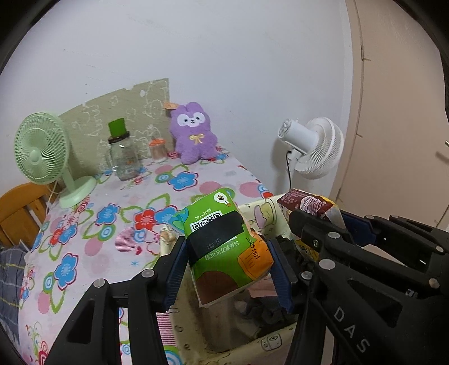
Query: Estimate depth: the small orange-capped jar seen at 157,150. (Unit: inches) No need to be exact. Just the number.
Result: 20
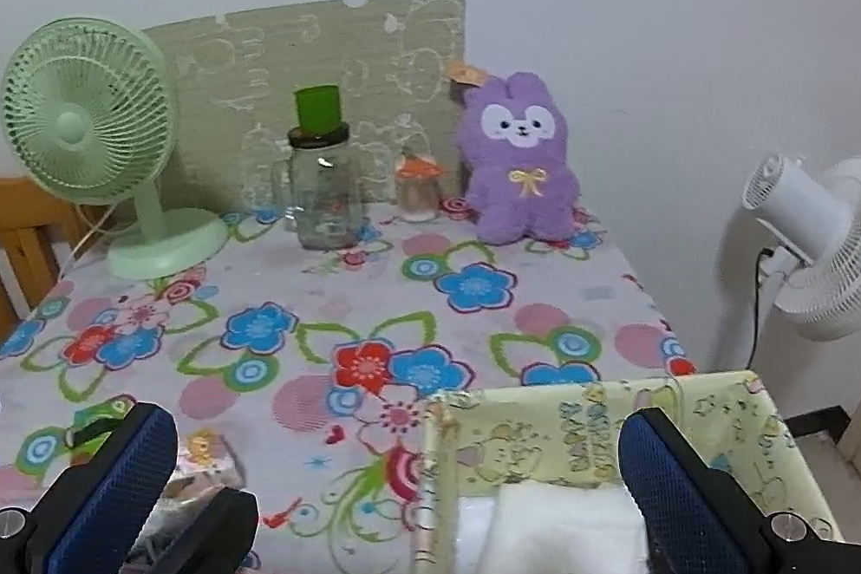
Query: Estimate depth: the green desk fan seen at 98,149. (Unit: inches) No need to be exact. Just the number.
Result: 19
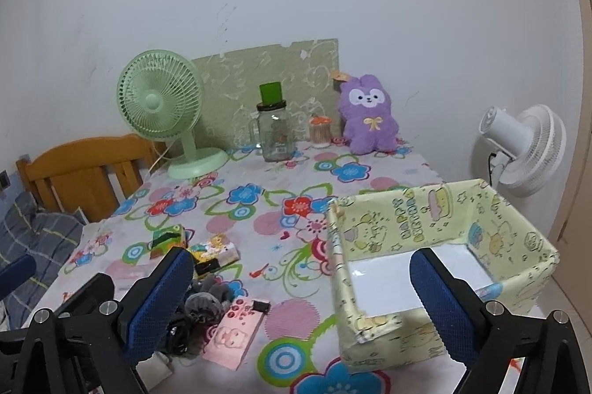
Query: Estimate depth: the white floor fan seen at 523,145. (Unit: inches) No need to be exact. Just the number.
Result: 22
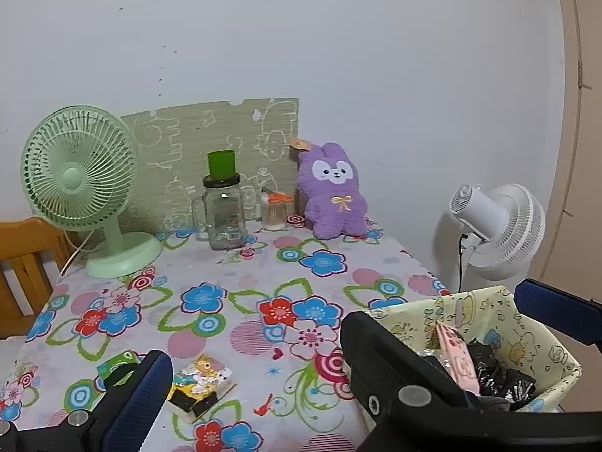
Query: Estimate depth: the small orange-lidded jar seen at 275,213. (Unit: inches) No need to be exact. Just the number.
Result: 25
